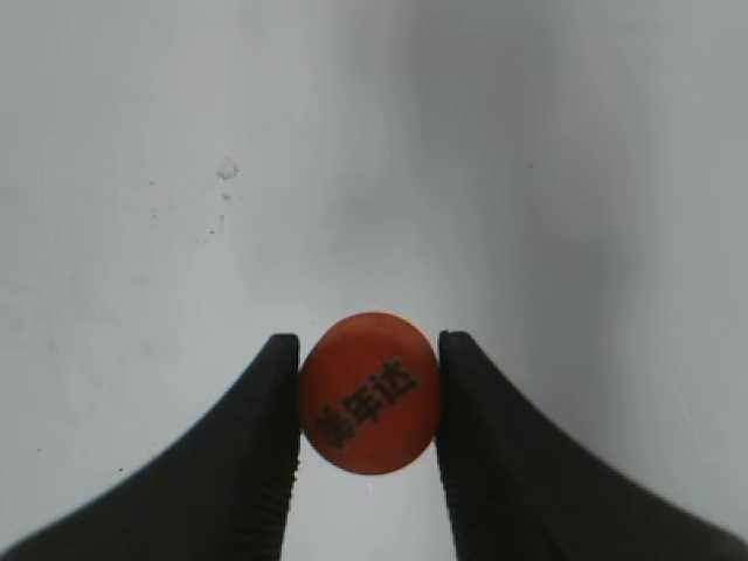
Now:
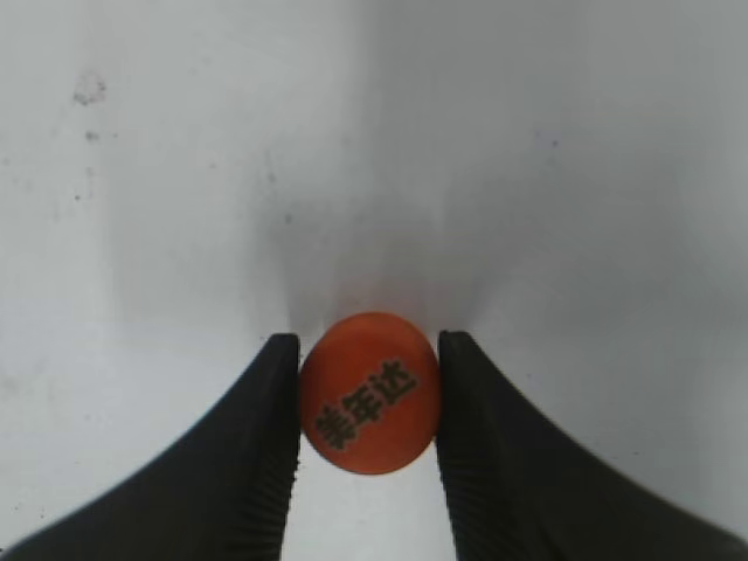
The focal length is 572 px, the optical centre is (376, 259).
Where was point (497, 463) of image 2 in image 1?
on the gripper
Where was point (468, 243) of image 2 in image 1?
[443, 268]
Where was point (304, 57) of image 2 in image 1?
[353, 158]
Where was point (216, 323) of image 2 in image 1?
[287, 313]
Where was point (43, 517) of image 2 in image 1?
[155, 445]
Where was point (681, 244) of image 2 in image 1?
[568, 274]
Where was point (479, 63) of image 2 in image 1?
[452, 166]
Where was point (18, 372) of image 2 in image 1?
[156, 341]
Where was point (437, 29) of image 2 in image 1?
[428, 146]
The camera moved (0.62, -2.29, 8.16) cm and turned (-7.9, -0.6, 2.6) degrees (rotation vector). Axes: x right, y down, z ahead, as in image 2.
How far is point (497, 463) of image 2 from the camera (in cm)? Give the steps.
Match in image 1: it moves with the camera, so can't triangulate
Estimated depth ~ 7.4 cm
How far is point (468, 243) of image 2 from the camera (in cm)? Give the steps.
Match in image 1: (443, 268)
Lens distortion: small
With the camera's turn undone = (443, 268) rotated by (7.9, 0.6, -2.6) degrees = (448, 186)
Shift in y = 186 - 243 = -57 px
Pixels from centre = 186 - 259 = -73 px
Depth = (focal length * move down - pixels from centre * move ahead) / shift = (572 * (-2.29) - (-73) * 8.16) / (-57) = (-1309.88 - (-595.68)) / (-57) = -714.2 / (-57) = 12.5 cm
